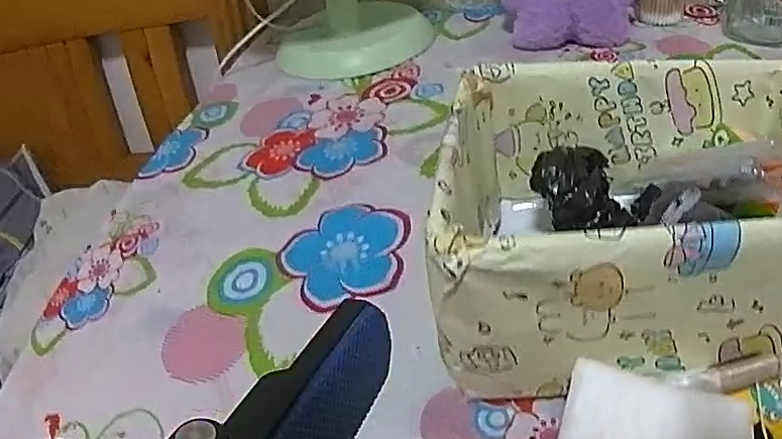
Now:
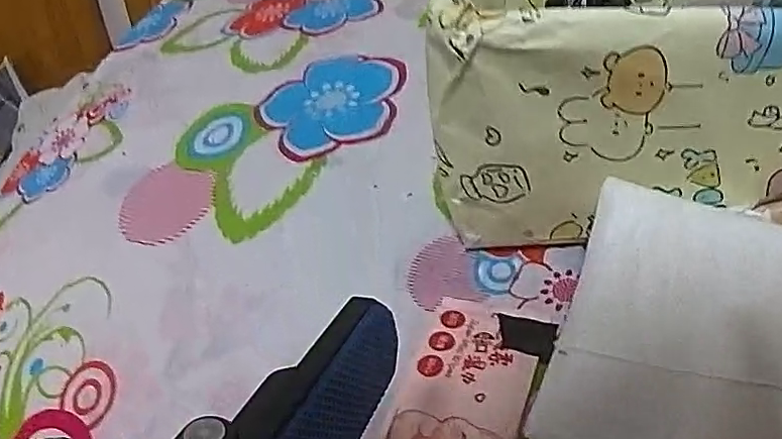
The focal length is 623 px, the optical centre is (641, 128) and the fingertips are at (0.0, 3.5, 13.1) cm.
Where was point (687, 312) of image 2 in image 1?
out of view
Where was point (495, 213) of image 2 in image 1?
[490, 378]
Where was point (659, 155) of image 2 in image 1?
[622, 337]
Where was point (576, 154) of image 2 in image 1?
[553, 338]
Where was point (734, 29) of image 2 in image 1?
[678, 246]
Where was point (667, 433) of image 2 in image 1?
out of view
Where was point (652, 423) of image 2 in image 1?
out of view
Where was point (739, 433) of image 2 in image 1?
out of view
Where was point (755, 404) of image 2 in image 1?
out of view
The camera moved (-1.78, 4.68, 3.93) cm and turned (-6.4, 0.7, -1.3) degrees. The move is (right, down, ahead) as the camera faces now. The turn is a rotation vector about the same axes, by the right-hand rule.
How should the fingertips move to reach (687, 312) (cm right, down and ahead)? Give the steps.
Same point in image 1: out of view, so can't triangulate
Estimated depth ~ 17.1 cm
Right of the camera ~ 1.3 cm
Down from the camera ~ 5.2 cm
From the fingertips = (right, down, depth) - fingertips = (1.3, 5.2, 17.1) - (0.0, 3.5, 13.1) = (1.3, 1.7, 4.0) cm
Between the fingers? no
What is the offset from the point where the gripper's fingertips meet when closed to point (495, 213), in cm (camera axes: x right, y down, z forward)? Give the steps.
Same point in image 1: (490, 378)
Lens distortion: too large to triangulate
Estimated depth ~ 21.3 cm
Right of the camera = (x - centre x) * depth / focal length = (495 - 641) * 21.3 / 623 = -5.0 cm
Down from the camera = (y - centre y) * depth / focal length = (213 - 128) * 21.3 / 623 = 2.9 cm
From the fingertips = (right, down, depth) - fingertips = (-5.0, 2.9, 21.3) - (0.0, 3.5, 13.1) = (-5.0, -0.6, 8.2) cm
Between the fingers? no
